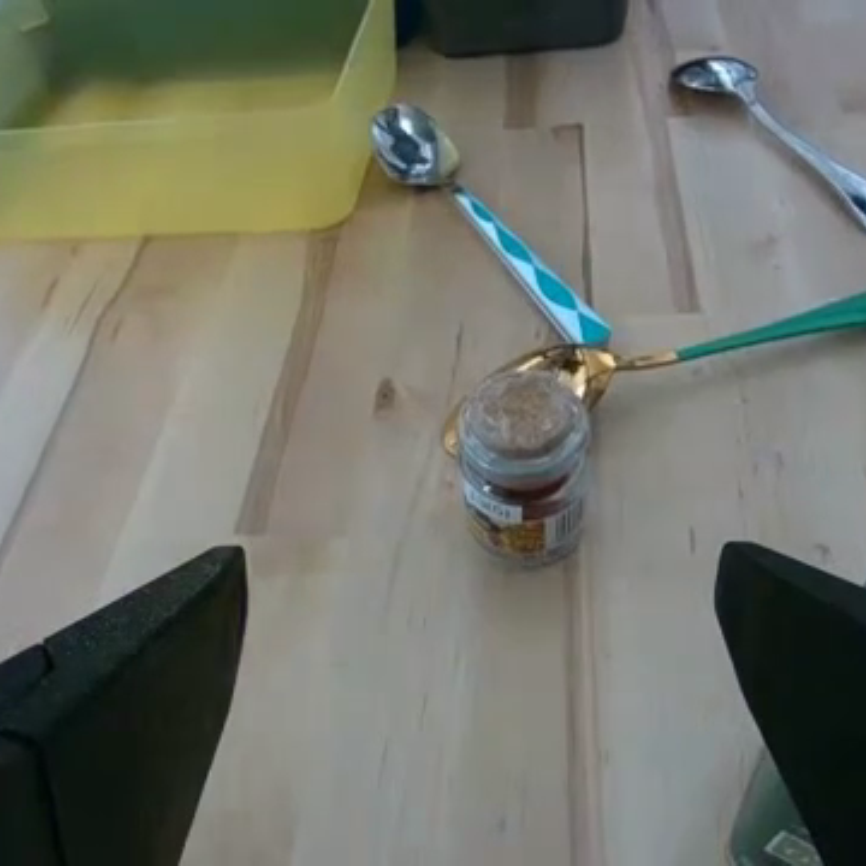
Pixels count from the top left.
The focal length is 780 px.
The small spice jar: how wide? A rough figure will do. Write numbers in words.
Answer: Thirty-seven millimetres.
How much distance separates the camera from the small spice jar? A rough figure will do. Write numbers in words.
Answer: Two hundred twenty-two millimetres.
